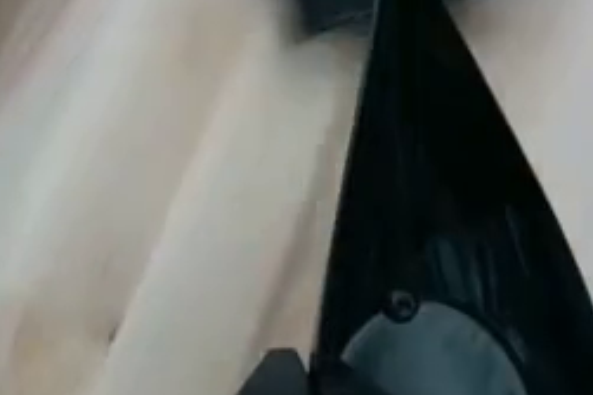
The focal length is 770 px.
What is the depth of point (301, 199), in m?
0.216
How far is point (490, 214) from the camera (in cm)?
10.9
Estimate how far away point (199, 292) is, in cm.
21.7
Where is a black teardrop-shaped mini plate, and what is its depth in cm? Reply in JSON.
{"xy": [459, 320], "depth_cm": 11.2}
